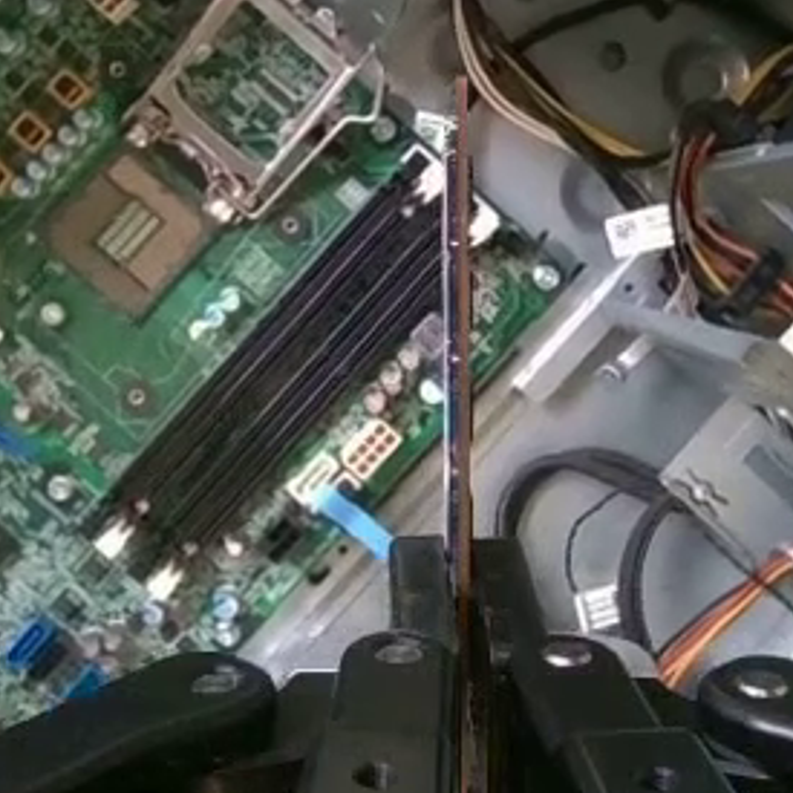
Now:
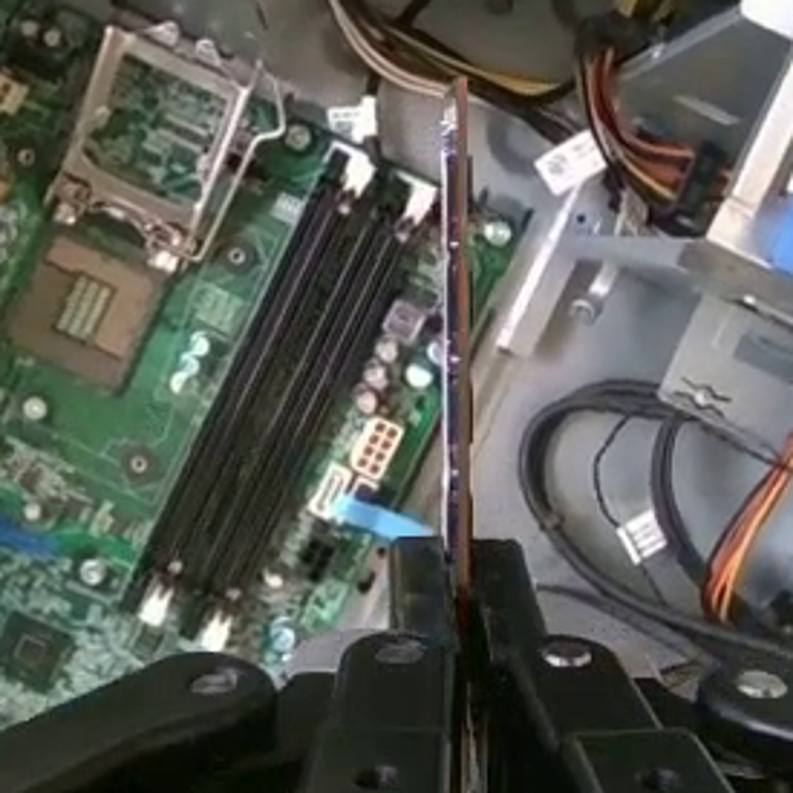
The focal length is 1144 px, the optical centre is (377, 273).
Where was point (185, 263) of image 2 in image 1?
[239, 218]
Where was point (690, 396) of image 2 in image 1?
[689, 488]
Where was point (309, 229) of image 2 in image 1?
[368, 220]
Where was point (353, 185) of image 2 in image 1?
[423, 192]
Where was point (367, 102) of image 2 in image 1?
[459, 115]
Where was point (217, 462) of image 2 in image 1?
[213, 418]
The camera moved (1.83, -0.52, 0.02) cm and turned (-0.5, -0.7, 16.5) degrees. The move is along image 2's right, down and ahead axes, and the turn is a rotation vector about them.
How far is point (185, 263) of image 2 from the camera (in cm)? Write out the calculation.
Match in image 1: (239, 218)
Lens distortion: small
Corrected for the turn = (239, 218) rotated by (0.5, 0.7, -16.5) degrees = (242, 248)
Parallax in x = 242 - 185 = 57 px
Pixels from centre = 242 - 377 = -135 px
Depth = (focal length * move right - pixels from centre * move ahead) / parallax = (1144 * 1.83 - (-135) * 0.02) / 57 = (2093.52 - (-2.7)) / 57 = 2096.22 / 57 = 36.8 cm
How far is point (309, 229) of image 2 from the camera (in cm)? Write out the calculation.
Match in image 1: (368, 220)
Lens distortion: small
Corrected for the turn = (368, 220) rotated by (0.5, 0.7, -16.5) degrees = (366, 213)
Parallax in x = 366 - 309 = 57 px
Pixels from centre = 366 - 377 = -11 px
Depth = (focal length * move right - pixels from centre * move ahead) / parallax = (1144 * 1.83 - (-11) * 0.02) / 57 = (2093.52 - (-0.22)) / 57 = 2093.74 / 57 = 36.7 cm
